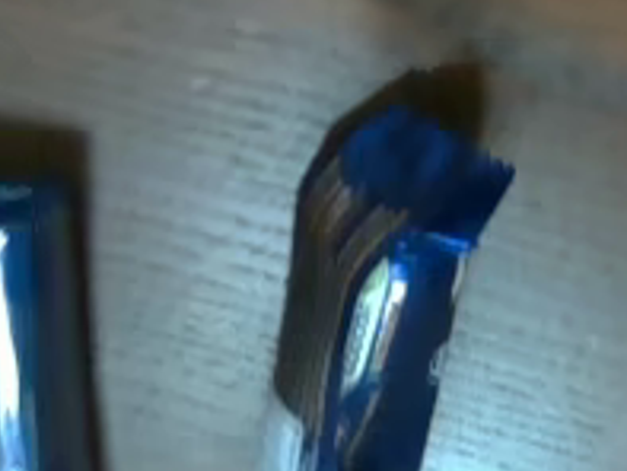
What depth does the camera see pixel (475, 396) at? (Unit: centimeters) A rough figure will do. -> 19
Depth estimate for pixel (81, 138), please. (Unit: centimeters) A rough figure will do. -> 18
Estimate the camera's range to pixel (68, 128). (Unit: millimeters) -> 183
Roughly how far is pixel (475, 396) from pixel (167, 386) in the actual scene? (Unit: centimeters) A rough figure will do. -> 6
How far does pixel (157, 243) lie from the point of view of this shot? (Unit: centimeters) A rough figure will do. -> 19
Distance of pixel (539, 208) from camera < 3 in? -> No.
